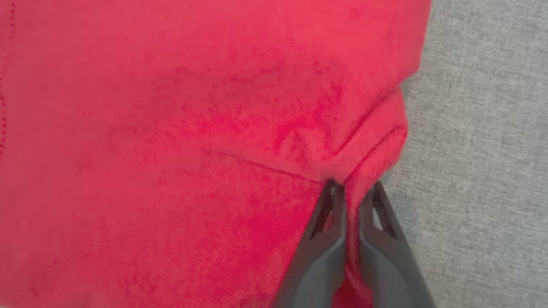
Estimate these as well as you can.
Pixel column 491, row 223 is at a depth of 121 millimetres.
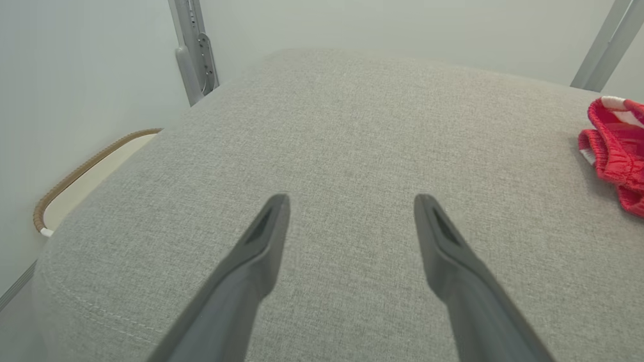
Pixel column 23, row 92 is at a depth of 458 millimetres.
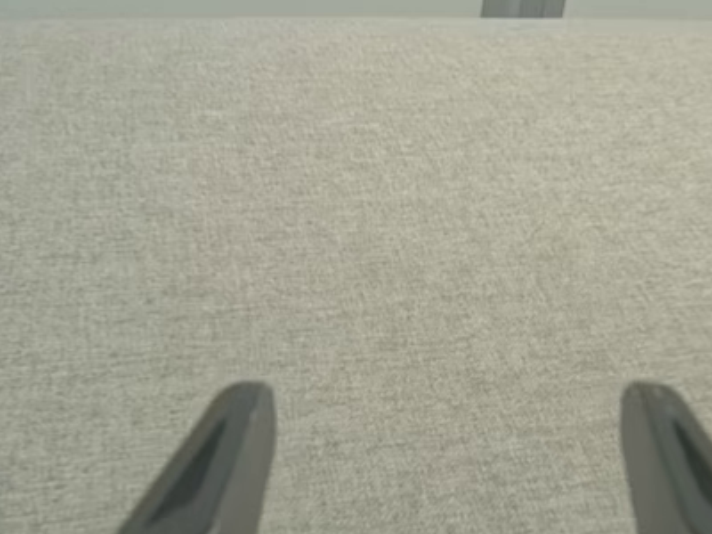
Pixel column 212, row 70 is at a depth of 334 millimetres.
